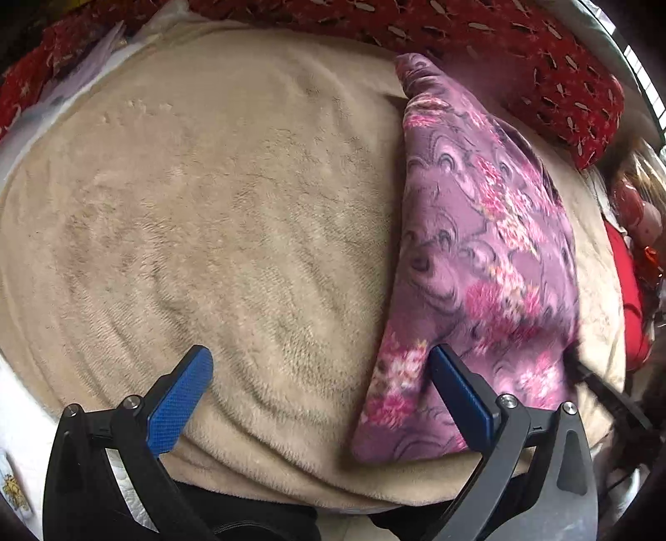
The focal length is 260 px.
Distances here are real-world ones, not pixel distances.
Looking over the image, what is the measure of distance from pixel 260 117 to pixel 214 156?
0.190 ft

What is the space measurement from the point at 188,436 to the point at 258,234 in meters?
0.123

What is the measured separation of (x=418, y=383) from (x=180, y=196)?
184mm

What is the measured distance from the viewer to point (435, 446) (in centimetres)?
9.2

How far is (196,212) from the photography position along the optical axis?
0.148 metres

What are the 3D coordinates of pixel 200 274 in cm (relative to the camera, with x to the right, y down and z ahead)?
(-7.2, 0.1, 13.4)

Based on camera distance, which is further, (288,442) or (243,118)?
(243,118)

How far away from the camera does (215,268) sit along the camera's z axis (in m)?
0.138

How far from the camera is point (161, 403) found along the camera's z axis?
0.200ft

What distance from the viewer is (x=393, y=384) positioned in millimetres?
102

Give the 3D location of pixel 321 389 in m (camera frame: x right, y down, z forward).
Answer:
(-0.002, 0.059, 0.119)

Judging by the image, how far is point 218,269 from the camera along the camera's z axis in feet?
0.452

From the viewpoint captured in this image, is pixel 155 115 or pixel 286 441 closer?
pixel 286 441

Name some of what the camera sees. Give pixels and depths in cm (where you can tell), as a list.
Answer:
- beige fleece blanket (207, 217): 14.8 cm
- purple floral garment (478, 258): 13.1 cm
- red patterned cover (499, 46)

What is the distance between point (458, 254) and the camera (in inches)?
5.06

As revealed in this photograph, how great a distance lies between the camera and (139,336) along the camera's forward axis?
113 mm

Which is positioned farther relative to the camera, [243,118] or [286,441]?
[243,118]

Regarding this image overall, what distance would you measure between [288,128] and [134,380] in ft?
0.692
